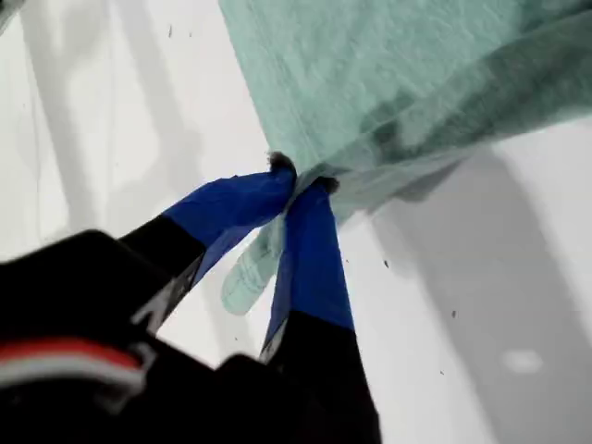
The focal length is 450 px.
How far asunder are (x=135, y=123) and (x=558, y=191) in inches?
12.87

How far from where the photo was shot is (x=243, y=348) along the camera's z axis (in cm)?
34.5

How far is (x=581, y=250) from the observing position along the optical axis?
0.201 m

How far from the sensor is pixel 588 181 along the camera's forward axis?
19.6cm

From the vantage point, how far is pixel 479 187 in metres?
0.224

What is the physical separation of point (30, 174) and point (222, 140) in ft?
1.073

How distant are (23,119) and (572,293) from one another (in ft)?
1.856

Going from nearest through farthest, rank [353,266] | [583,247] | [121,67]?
[583,247]
[353,266]
[121,67]

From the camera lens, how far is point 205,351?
37.4 centimetres

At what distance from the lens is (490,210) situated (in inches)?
8.73

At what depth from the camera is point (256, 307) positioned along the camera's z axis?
1.090 feet

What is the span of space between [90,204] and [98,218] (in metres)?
0.019

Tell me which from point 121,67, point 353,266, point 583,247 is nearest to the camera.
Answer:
point 583,247

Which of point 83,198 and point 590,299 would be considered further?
point 83,198

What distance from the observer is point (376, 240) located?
0.861 feet

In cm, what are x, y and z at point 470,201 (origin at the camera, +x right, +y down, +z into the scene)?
(8.8, -1.0, 22.7)

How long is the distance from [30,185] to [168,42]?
0.300 meters

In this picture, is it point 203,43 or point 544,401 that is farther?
point 203,43

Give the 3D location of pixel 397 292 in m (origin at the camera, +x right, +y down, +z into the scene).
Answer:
(0.059, 0.040, 0.259)

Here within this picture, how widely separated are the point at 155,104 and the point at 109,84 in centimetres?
7.0

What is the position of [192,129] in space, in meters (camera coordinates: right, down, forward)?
(-0.077, -0.072, 0.350)

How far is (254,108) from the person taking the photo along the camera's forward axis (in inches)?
12.14

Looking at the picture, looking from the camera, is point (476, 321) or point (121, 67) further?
point (121, 67)
